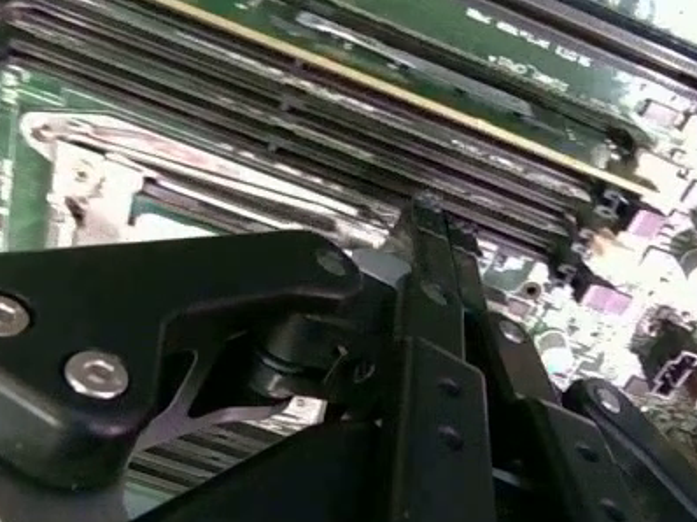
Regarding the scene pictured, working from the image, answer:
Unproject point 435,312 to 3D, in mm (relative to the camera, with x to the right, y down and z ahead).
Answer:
(14, 8, 111)

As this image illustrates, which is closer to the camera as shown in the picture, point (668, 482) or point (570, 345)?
point (668, 482)

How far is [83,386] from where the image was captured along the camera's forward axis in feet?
0.23

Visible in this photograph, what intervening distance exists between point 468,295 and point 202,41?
0.08m

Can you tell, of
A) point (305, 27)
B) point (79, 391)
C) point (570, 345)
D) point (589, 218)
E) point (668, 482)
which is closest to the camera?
point (79, 391)

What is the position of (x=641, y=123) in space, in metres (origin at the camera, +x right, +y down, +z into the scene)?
(0.065, -0.030, 0.152)

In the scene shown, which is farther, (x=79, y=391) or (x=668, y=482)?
(x=668, y=482)

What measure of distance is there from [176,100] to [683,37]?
109 mm

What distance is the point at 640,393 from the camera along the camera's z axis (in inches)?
7.41

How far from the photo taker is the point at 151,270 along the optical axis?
91mm

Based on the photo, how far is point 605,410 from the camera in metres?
0.11

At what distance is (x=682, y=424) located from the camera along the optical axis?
0.19 metres

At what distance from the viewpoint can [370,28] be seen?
143 millimetres

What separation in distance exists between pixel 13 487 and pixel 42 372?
0.039ft

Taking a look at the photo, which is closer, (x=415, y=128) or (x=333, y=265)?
(x=333, y=265)

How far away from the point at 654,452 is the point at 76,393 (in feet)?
0.28

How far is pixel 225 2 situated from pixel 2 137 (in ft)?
0.26

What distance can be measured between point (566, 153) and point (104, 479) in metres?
0.09

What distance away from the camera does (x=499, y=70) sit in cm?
14.9

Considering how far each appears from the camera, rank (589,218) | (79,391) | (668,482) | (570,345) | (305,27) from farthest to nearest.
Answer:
(570,345) → (589,218) → (305,27) → (668,482) → (79,391)

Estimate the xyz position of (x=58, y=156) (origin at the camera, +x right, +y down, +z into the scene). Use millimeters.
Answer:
(-68, -24, 167)

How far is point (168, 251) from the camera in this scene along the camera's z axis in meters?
0.10

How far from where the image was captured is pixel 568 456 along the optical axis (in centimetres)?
8.6
